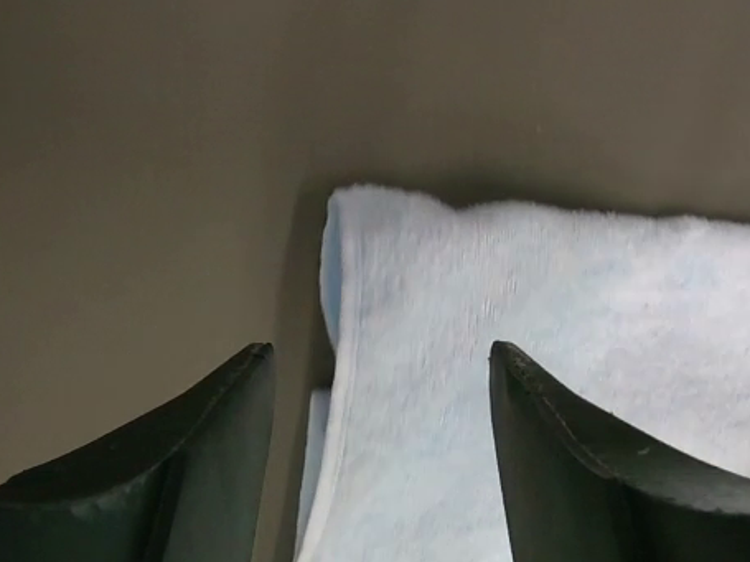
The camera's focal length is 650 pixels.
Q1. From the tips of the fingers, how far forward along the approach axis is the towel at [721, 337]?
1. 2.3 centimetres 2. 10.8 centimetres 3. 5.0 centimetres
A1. 2

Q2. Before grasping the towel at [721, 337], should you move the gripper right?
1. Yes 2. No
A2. 1

